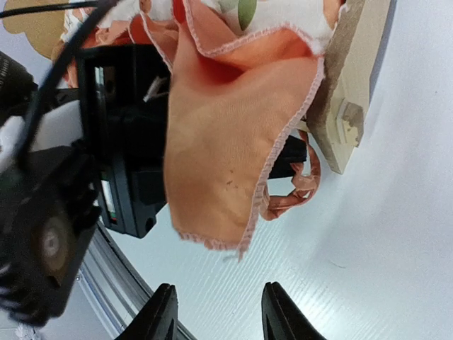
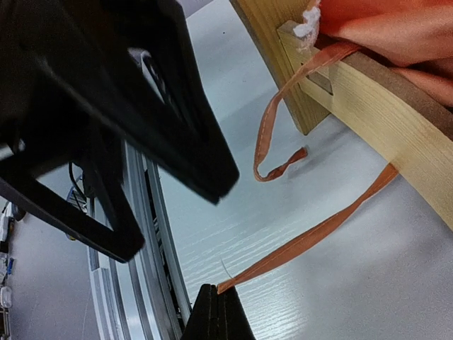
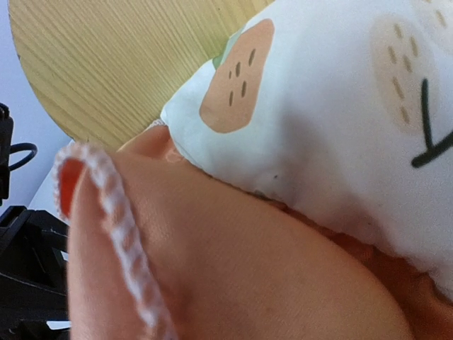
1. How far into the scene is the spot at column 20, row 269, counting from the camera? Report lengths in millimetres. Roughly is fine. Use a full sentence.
By my estimate, the spot at column 20, row 269 is 101 mm from the camera.
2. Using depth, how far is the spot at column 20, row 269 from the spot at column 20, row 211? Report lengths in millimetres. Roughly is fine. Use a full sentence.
The actual distance between the spot at column 20, row 269 and the spot at column 20, row 211 is close to 52 mm.
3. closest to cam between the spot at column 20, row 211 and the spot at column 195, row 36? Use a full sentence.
In the comparison between the spot at column 20, row 211 and the spot at column 195, row 36, the closer to the camera is the spot at column 195, row 36.
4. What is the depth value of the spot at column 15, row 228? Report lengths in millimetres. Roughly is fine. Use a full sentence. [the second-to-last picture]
The camera depth at the spot at column 15, row 228 is 437 mm.
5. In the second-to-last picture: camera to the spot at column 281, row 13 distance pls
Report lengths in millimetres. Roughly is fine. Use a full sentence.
The camera is separated from the spot at column 281, row 13 by 101 mm.
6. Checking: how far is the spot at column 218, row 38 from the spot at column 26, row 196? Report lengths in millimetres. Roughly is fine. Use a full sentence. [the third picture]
The vector from the spot at column 218, row 38 to the spot at column 26, row 196 has a length of 474 mm.
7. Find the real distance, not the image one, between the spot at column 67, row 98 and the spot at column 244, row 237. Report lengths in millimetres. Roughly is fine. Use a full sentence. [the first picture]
The segment joining the spot at column 67, row 98 and the spot at column 244, row 237 has a length of 126 mm.
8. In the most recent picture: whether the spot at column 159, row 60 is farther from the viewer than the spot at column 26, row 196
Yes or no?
No
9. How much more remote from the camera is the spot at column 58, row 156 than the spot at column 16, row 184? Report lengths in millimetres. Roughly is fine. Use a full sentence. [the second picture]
The depth gap between the spot at column 16, row 184 and the farther spot at column 58, row 156 is 21 mm.
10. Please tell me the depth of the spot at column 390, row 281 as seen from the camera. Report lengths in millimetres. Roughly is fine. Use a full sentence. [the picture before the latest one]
The spot at column 390, row 281 has a depth from the camera of 118 mm.
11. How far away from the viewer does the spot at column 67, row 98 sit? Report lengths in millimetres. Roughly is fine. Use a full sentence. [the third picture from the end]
Looking through the camera, the spot at column 67, row 98 is about 120 mm away.
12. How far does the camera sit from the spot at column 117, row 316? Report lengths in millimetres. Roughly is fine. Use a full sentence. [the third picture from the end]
The z-distance from the camera to the spot at column 117, row 316 is 266 mm.
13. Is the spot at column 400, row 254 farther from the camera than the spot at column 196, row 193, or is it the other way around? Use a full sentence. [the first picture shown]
Comparing the spot at column 196, row 193 and the spot at column 400, row 254, the more distant object is the spot at column 400, row 254.
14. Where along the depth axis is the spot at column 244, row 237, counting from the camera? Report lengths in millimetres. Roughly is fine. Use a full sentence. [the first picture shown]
Seen from the camera, the spot at column 244, row 237 lies at a depth of 72 mm.
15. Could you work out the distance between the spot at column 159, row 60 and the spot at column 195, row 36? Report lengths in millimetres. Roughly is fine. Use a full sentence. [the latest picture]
The Euclidean distance from the spot at column 159, row 60 to the spot at column 195, row 36 measures 17 mm.
